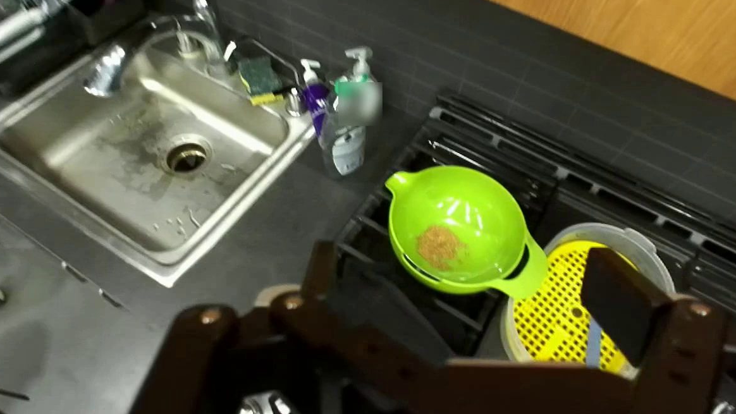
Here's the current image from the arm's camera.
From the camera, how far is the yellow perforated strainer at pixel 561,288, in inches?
Looks like 25.7 in.

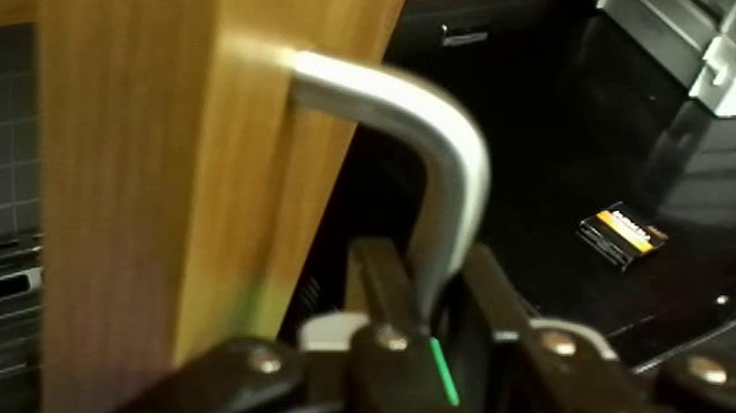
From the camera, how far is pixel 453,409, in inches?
Looks like 4.2 in.

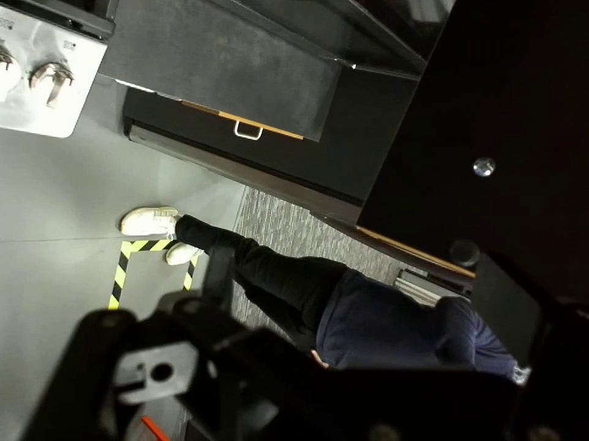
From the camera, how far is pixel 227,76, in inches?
Looks like 34.7 in.

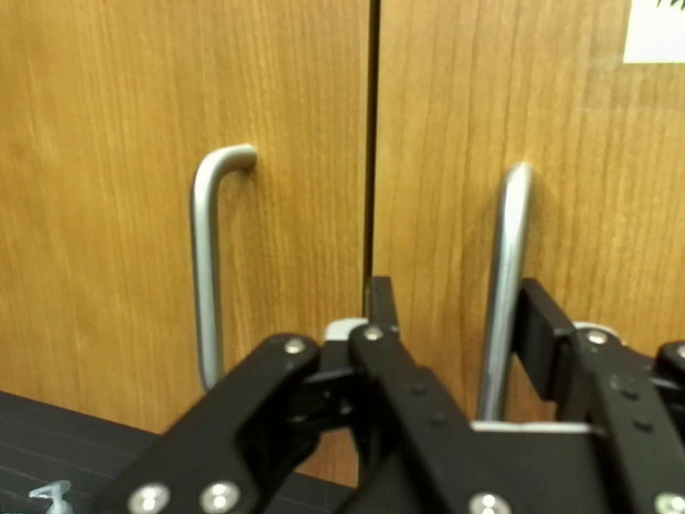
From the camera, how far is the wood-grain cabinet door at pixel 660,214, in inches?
Looks like 6.0 in.

